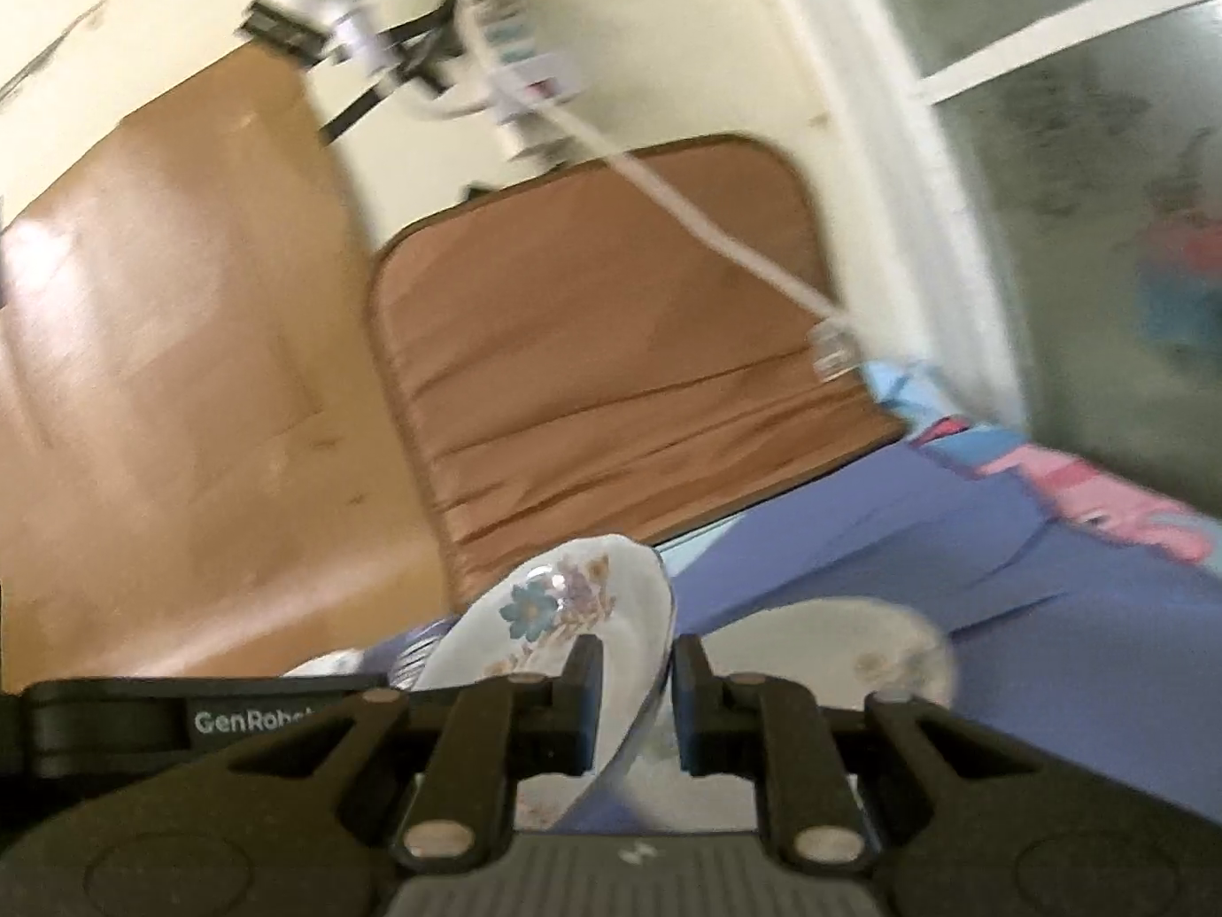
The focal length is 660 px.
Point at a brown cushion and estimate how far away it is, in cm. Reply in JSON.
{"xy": [585, 374], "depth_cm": 50.2}
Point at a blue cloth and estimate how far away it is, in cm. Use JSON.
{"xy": [1117, 658], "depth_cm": 16.6}
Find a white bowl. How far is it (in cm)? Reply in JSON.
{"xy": [605, 586], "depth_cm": 18.3}
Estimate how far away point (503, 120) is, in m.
0.409
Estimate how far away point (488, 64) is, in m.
0.406
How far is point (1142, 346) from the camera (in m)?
0.344
